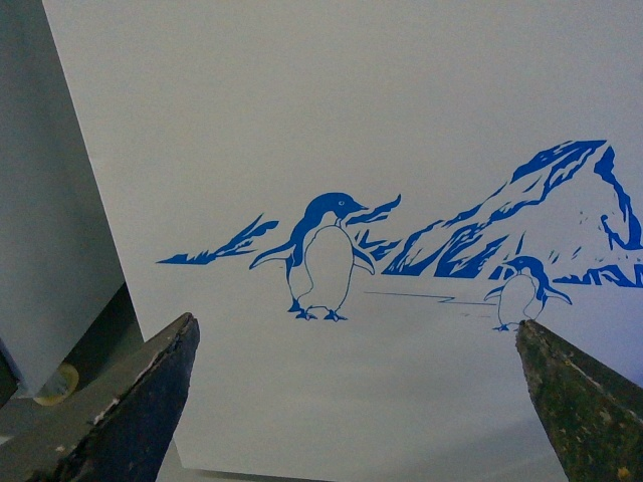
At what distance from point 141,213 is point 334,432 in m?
0.307

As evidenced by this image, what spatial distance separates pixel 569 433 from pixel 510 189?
23.0 centimetres

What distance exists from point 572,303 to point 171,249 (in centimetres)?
34.1

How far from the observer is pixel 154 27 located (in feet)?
0.826

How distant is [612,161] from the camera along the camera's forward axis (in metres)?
0.266

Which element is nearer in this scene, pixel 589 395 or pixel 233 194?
pixel 589 395

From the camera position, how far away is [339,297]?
1.136 ft

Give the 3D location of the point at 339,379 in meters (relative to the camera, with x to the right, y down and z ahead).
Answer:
(0.018, 0.131, 0.396)

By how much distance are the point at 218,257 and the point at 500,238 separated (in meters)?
0.227

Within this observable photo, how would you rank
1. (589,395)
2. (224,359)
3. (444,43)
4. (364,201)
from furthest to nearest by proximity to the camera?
(224,359) > (364,201) > (444,43) > (589,395)

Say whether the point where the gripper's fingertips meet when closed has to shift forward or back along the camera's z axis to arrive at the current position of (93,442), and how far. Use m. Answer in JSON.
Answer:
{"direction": "back", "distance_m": 0.040}

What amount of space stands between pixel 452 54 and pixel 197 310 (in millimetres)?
290

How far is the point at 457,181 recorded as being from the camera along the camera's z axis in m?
0.288

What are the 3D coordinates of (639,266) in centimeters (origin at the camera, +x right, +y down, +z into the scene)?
(24.9, 1.5, 31.0)

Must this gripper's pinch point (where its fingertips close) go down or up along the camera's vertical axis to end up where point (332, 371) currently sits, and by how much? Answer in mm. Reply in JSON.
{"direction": "down", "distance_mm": 100}

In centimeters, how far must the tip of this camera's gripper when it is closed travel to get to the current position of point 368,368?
30.1

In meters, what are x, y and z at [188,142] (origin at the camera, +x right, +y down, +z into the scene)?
(-0.096, -0.076, 0.289)

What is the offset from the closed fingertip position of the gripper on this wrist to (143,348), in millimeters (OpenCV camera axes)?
(-46, 0, -19)

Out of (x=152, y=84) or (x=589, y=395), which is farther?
(x=152, y=84)

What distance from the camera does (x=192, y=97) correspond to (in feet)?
0.894

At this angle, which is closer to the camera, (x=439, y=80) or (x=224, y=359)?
(x=439, y=80)

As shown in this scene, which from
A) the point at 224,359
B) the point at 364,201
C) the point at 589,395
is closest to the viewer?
the point at 589,395

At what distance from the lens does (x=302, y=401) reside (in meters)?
0.419

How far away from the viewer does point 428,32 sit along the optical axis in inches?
9.50

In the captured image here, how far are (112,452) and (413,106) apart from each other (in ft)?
0.831

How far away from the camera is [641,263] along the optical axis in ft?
1.011

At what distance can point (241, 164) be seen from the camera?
0.294 m
